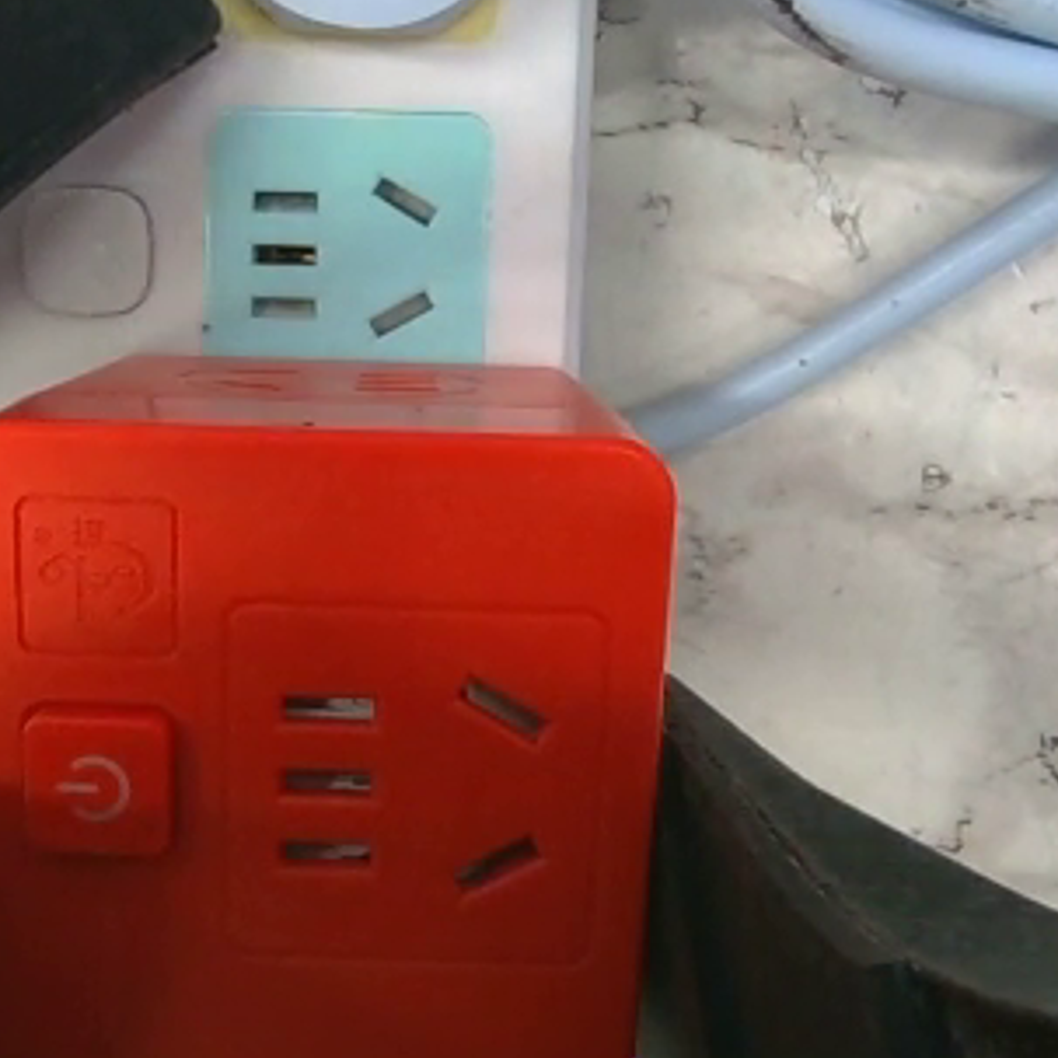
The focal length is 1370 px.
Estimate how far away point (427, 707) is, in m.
0.11
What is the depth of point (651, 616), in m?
0.11
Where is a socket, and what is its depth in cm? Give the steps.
Position in the image: (343, 211)
Endpoints: (206, 230), (486, 238)
Size in the image = sqrt((486 - 206)**2 + (238 - 230)**2) = 280 px
Physical size ~ 3.3 cm
Depth = focal length * physical size / size in the image = 1370 * 3.3 / 280 = 16.1 cm
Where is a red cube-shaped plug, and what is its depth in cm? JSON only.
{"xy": [312, 626], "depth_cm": 10.7}
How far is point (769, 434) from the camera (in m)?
0.20
